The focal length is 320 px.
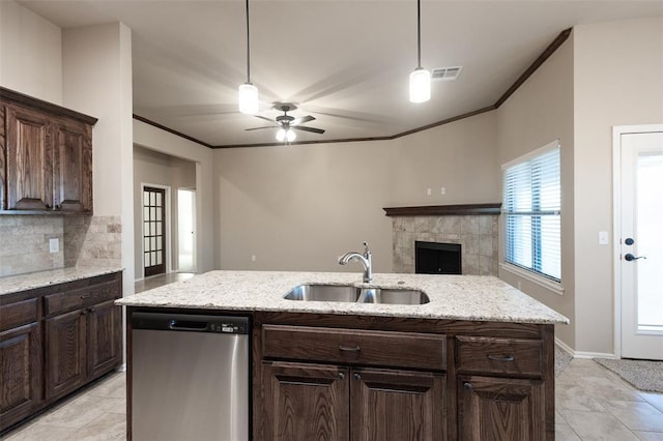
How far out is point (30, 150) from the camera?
237 cm

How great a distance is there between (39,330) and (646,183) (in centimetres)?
486

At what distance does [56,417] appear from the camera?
213 cm

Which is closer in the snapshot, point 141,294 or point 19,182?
point 141,294

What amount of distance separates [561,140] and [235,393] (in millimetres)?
3507

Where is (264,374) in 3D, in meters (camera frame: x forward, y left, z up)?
(1.54, 0.32, -0.74)

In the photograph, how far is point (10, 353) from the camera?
193 cm

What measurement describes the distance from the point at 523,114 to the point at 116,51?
4360 mm

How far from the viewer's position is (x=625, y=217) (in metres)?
2.80

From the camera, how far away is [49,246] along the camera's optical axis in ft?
8.99

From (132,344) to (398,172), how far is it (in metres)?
5.38

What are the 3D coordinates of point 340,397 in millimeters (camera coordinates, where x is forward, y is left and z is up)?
(1468, -41, -816)

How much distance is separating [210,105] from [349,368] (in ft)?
14.3

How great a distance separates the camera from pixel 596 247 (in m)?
2.85

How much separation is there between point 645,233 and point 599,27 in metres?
1.87

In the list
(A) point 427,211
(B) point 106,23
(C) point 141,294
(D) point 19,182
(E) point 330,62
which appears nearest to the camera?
(C) point 141,294

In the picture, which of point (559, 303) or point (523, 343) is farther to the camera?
point (559, 303)

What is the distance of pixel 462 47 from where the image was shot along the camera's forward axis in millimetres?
3178

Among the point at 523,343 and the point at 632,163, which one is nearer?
the point at 523,343

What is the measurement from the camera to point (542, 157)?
3.51 m

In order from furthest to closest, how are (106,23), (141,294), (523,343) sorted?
(106,23), (141,294), (523,343)

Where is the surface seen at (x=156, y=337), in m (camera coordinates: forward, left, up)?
(1.59, 0.87, -0.59)

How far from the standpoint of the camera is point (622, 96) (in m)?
2.81
